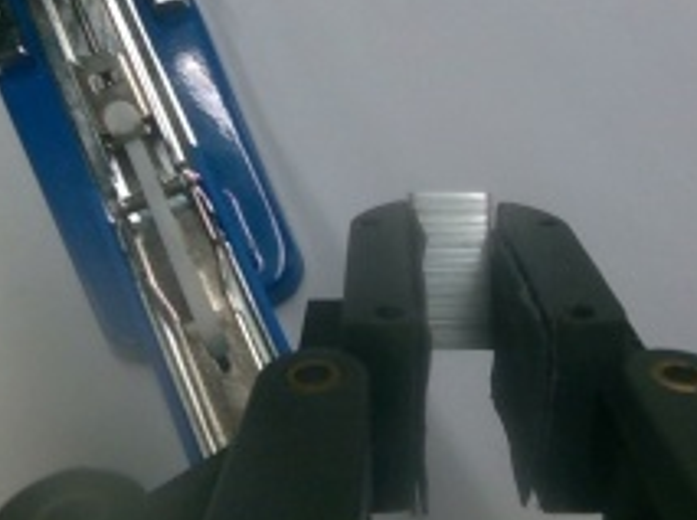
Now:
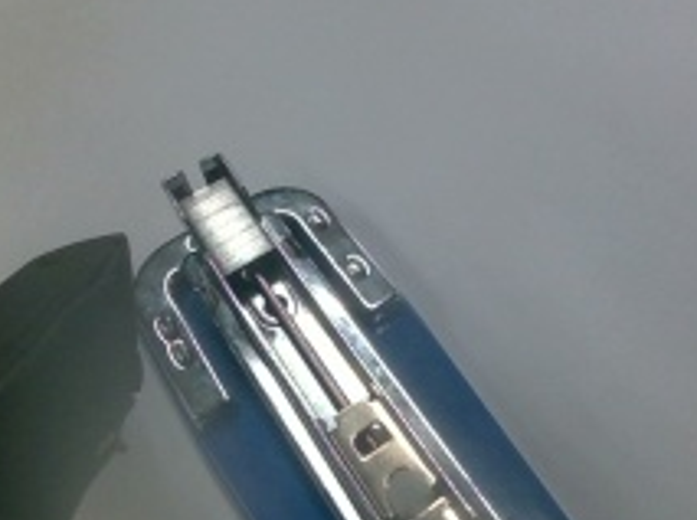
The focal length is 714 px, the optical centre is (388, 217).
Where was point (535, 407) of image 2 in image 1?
[283, 111]
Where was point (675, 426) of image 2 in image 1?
[388, 143]
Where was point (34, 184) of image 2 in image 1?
out of view
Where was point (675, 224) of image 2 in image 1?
out of view
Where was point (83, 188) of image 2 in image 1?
out of view
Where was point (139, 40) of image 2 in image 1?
out of view
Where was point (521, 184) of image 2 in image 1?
out of view
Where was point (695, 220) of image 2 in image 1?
out of view
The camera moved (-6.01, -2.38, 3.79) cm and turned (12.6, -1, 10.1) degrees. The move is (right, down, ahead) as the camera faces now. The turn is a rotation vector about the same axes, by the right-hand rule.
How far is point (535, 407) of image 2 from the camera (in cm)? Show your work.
Match in image 1: (283, 111)
Lens distortion: small
Without the rotation = (283, 111) rotated by (-12.6, 1, -10.1) degrees = (293, 287)
Parallax in x = 293 − 535 = -242 px
Pixels from centre = 293 − 388 = -95 px
Depth = (focal length × move right − pixels from centre × move ahead) / parallax = (714 × (-6.01) − (-95) × 3.79) / (-242) = (-4291.14 − (-360.05)) / (-242) = -3931.09 / (-242) = 16.2 cm
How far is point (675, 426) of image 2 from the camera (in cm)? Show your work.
Match in image 1: (388, 143)
Lens distortion: small
Without the rotation = (388, 143) rotated by (-12.6, 1, -10.1) degrees = (401, 300)
Parallax in x = 401 − 675 = -274 px
Pixels from centre = 401 − 388 = 13 px
Depth = (focal length × move right − pixels from centre × move ahead) / parallax = (714 × (-6.01) − 13 × 3.79) / (-274) = (-4291.14 − 49.27) / (-274) = -4340.41 / (-274) = 15.8 cm
